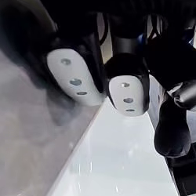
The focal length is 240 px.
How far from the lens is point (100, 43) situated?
10.1 cm

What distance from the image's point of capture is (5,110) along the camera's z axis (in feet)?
0.28

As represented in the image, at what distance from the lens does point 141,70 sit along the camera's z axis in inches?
3.65

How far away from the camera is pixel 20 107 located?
0.09 meters

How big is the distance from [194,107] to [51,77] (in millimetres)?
58

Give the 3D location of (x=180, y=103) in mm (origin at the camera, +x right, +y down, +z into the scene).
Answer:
(29, 2, 81)

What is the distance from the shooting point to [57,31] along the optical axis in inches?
3.51

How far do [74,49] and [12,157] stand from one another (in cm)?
4.3

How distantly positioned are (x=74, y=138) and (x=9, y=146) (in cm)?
4.0

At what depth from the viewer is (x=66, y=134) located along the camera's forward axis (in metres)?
0.12

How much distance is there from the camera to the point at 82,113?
13.2cm

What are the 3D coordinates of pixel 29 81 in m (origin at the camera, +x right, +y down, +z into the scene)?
(-0.024, -0.005, 0.097)

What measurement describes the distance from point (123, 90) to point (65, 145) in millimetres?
40

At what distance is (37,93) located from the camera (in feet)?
0.33

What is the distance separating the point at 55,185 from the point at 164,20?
3.32 inches

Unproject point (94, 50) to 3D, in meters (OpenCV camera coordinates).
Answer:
(-0.001, -0.017, 0.091)

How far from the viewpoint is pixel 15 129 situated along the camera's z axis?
92 millimetres
